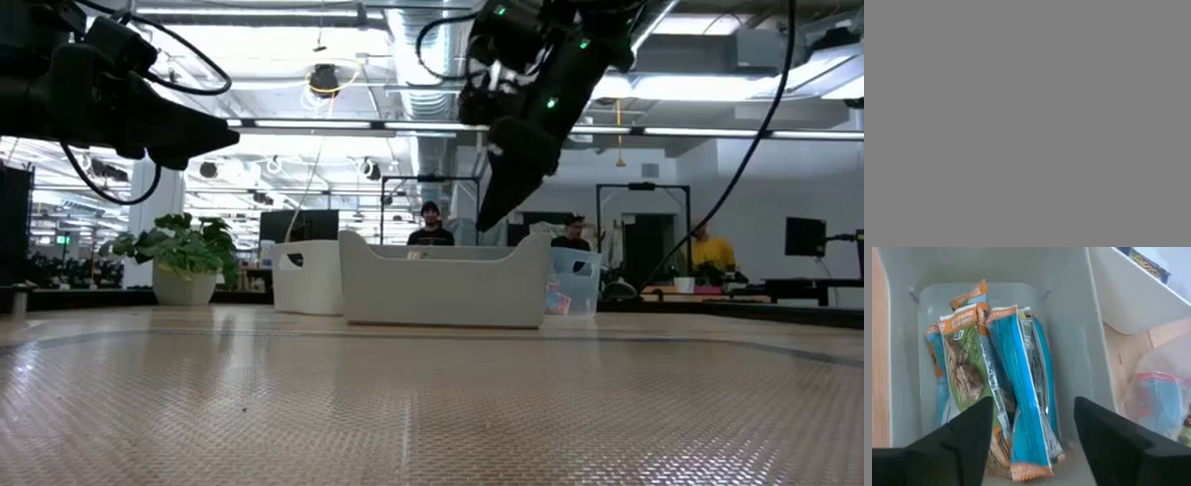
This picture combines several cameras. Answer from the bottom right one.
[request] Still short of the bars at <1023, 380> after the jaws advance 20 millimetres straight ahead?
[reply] yep
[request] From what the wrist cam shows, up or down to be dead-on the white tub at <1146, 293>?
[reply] up
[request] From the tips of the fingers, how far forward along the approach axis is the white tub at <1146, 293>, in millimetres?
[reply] 92
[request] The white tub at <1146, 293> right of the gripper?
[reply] yep
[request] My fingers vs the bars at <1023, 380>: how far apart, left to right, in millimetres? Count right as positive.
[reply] -4
